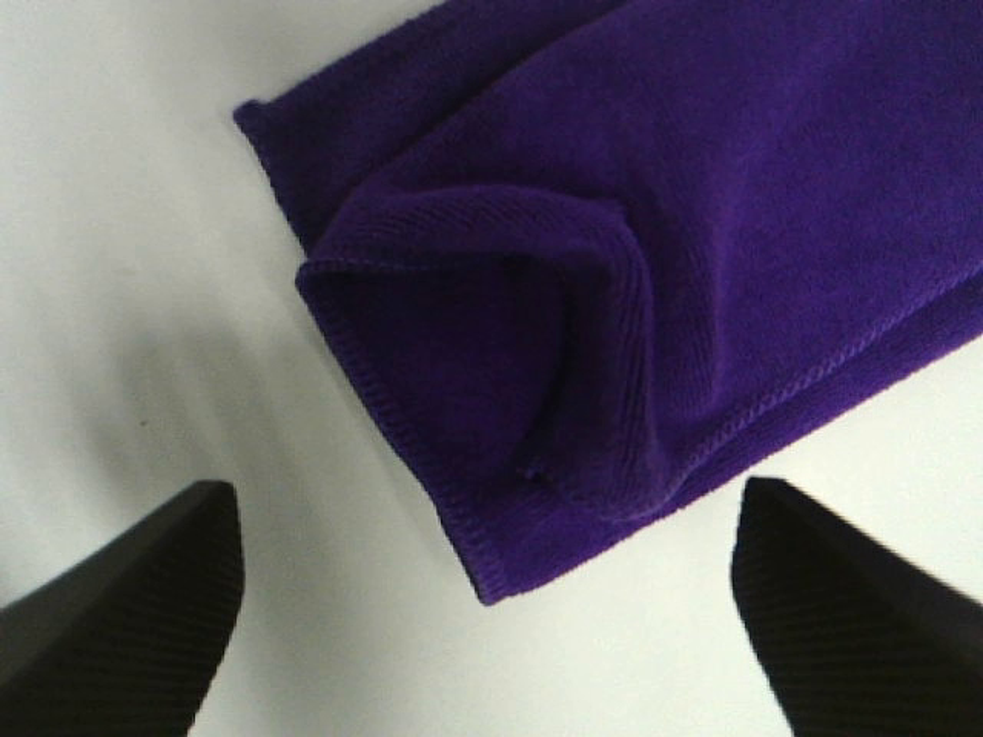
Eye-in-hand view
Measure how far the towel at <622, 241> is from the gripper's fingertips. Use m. 0.08 metres
